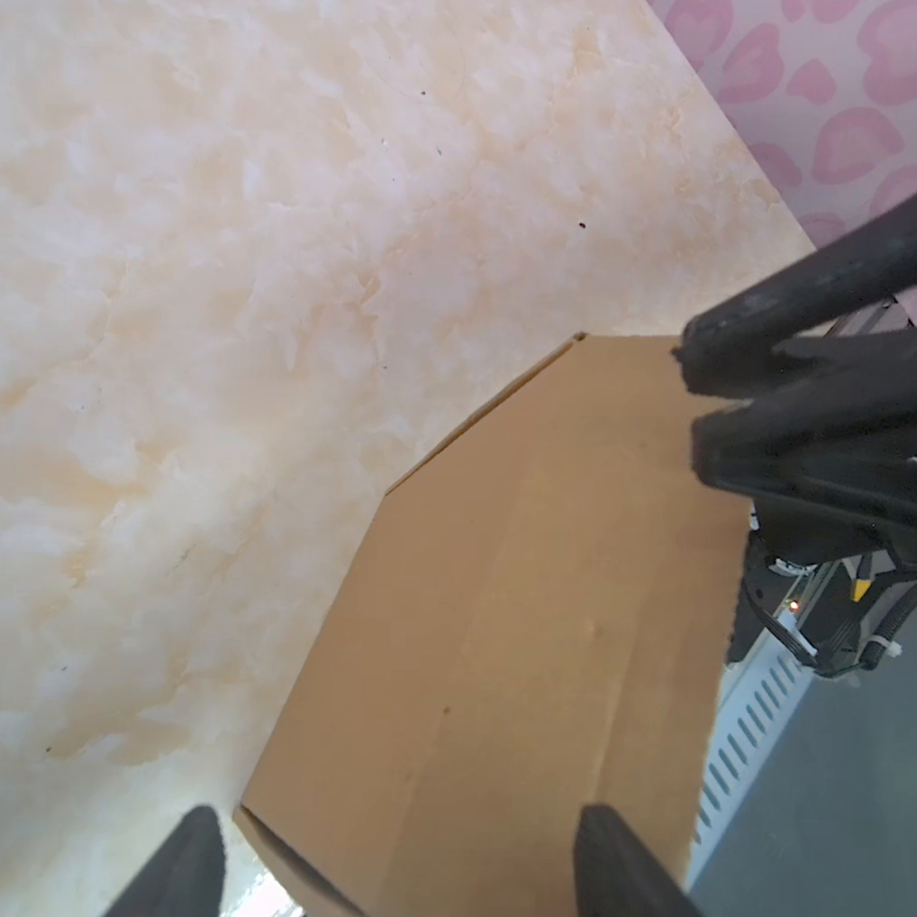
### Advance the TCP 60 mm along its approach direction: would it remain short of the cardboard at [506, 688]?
No

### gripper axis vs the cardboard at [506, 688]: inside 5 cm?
Yes

